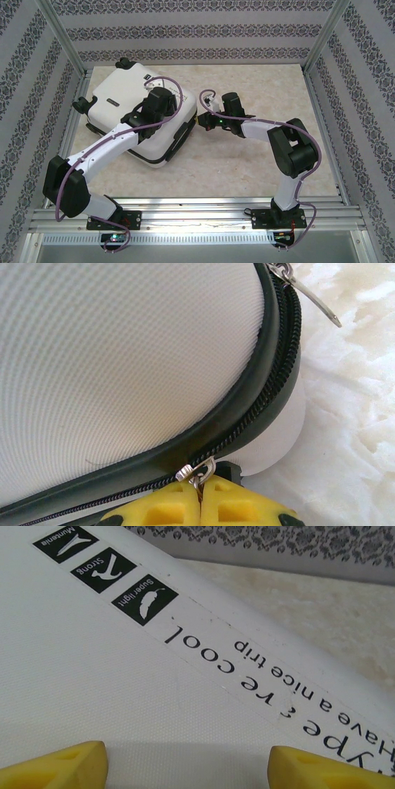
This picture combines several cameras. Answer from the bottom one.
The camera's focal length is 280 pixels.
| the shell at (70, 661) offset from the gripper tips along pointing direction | 4.1cm. |
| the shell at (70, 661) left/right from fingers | 5.2cm left. |
